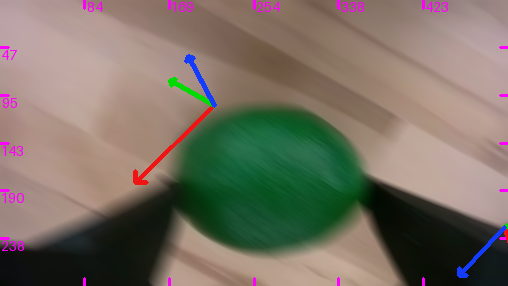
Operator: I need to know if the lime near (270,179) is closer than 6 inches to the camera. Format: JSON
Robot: {"result": true}
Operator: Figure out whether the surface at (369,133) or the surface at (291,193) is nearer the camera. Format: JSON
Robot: {"result": "surface at (291,193)"}
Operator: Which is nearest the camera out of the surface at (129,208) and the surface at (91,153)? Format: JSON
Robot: {"result": "surface at (129,208)"}
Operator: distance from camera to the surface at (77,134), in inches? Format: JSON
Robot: {"result_in": 6.0}
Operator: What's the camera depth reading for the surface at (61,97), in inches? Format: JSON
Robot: {"result_in": 5.8}
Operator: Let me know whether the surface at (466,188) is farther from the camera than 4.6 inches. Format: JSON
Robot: {"result": true}
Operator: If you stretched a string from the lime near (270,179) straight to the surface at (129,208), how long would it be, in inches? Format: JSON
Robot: {"result_in": 1.8}
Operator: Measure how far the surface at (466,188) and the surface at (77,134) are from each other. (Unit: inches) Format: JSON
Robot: {"result_in": 9.2}
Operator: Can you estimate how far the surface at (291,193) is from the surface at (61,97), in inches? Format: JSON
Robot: {"result_in": 5.7}
